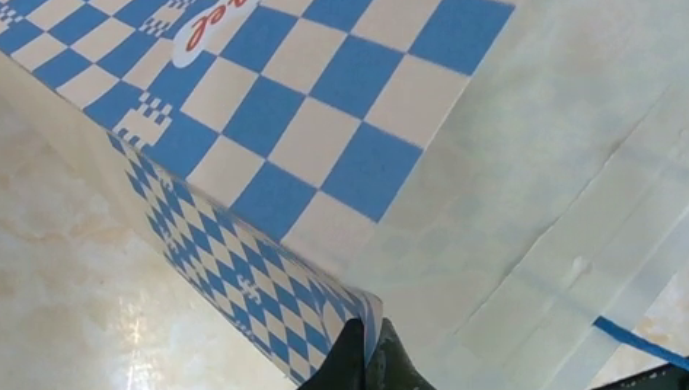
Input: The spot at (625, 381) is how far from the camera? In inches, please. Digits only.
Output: 20.1
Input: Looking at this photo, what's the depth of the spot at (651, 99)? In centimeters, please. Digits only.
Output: 22.3
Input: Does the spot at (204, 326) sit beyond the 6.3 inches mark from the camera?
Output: Yes
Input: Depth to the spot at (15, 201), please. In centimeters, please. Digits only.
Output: 34.8
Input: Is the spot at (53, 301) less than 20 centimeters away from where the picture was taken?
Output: No
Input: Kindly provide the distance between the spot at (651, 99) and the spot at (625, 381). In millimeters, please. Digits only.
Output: 369
